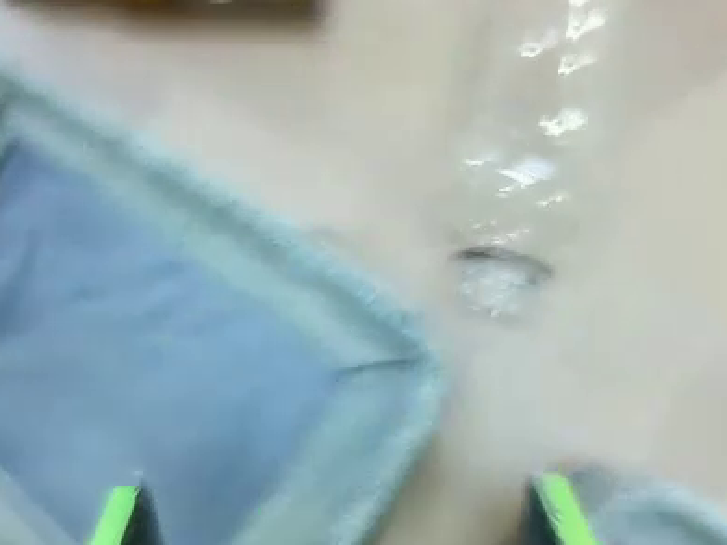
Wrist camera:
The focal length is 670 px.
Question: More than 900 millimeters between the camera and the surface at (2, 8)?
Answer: no

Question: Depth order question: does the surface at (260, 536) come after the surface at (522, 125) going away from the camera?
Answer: no

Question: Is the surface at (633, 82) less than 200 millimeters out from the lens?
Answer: no

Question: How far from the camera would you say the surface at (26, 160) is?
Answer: 348 millimeters

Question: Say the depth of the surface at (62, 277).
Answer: 338 millimeters

